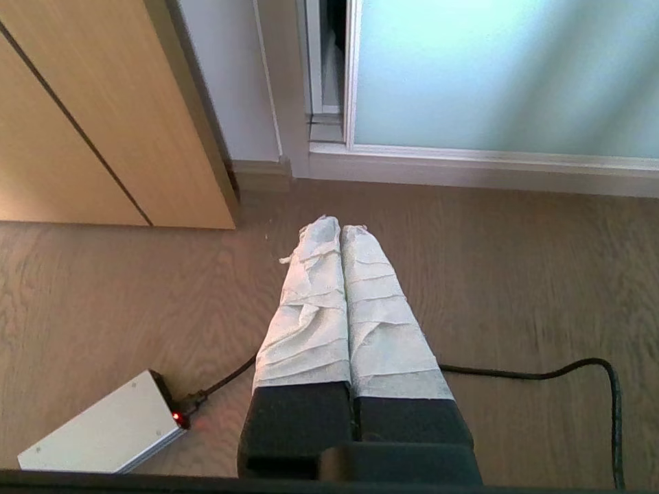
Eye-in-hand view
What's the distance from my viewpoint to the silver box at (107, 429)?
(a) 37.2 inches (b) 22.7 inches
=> (b)
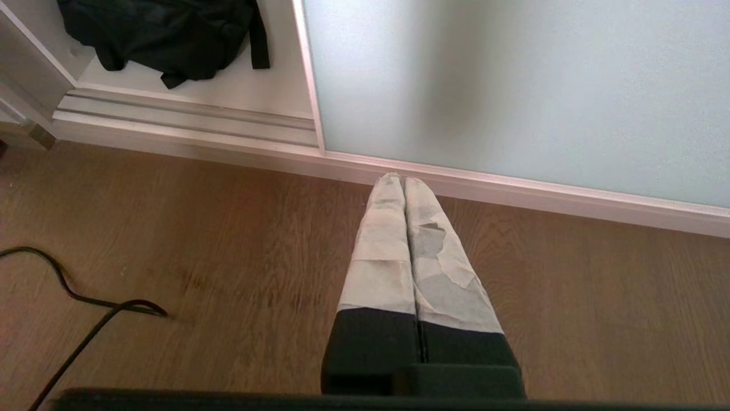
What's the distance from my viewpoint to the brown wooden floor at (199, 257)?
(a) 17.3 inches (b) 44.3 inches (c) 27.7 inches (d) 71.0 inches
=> (c)
